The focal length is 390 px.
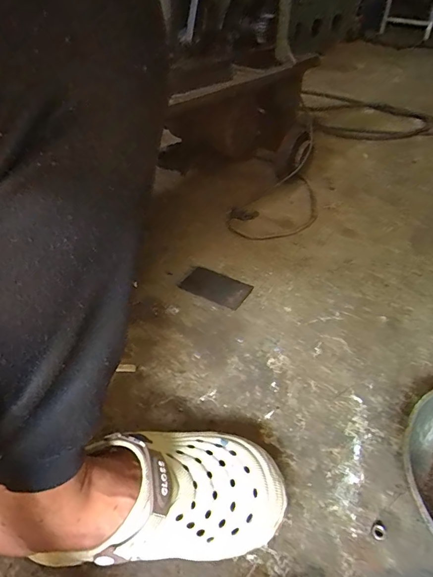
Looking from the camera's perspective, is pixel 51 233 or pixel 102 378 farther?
pixel 102 378

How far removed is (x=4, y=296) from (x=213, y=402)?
0.364m

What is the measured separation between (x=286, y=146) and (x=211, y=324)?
61.7cm

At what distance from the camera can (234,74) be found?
2.696 feet

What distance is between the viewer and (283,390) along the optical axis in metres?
0.529

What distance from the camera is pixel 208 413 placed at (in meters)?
0.504

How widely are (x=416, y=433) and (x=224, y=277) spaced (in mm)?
385

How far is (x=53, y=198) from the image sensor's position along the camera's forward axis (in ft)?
0.636

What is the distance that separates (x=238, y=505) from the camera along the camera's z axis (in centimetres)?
36.4

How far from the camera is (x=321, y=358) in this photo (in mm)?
574

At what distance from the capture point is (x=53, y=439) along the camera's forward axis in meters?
0.279

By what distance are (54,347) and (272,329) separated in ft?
1.393

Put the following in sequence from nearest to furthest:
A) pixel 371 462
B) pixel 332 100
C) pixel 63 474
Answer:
1. pixel 63 474
2. pixel 371 462
3. pixel 332 100

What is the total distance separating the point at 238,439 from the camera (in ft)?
1.370

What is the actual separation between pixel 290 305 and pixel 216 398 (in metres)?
0.219

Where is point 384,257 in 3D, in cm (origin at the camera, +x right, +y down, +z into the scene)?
(32.6, -6.1, 76.2)

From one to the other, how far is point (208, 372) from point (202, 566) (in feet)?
0.758

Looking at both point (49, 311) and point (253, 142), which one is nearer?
point (49, 311)

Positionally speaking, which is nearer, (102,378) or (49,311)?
(49,311)

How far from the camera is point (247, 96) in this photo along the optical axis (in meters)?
0.900

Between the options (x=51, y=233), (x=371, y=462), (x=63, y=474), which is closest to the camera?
(x=51, y=233)

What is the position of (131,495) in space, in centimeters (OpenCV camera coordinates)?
(-7.5, 18.1, 34.4)

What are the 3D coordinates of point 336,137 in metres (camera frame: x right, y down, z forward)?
(0.382, -0.482, 1.258)
